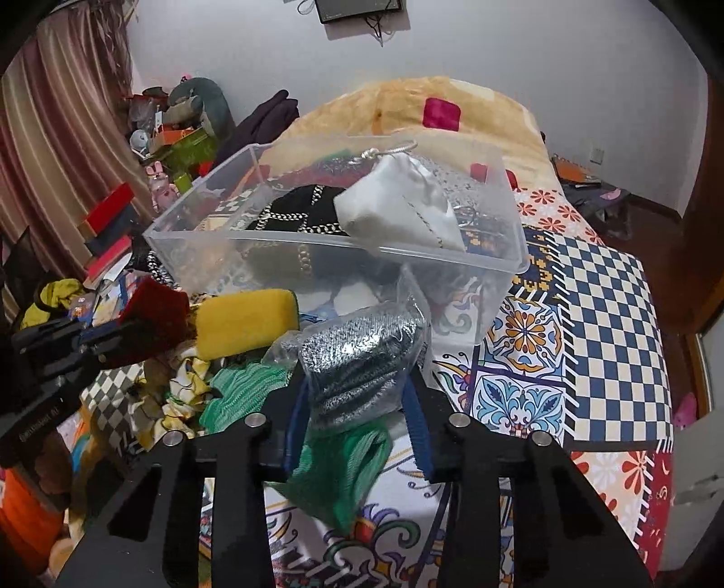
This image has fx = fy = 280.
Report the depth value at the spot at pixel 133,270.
60.0 centimeters.

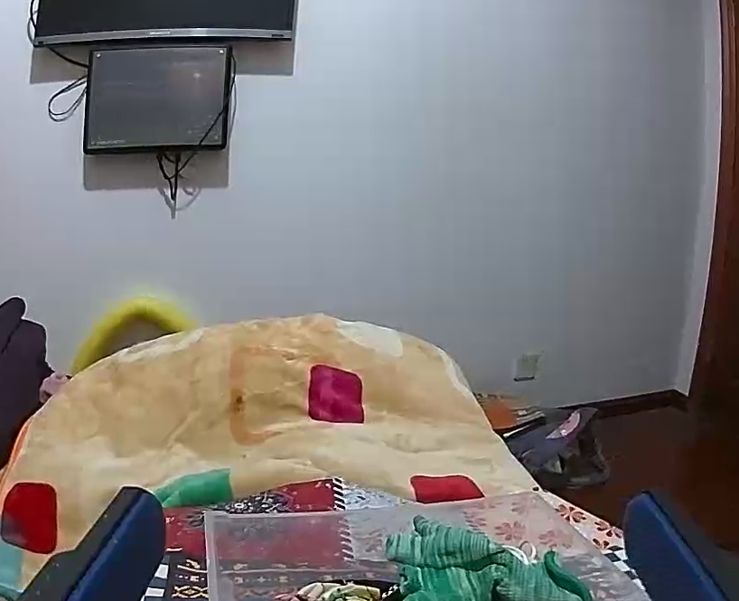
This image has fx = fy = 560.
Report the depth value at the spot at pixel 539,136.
175.2 centimeters.

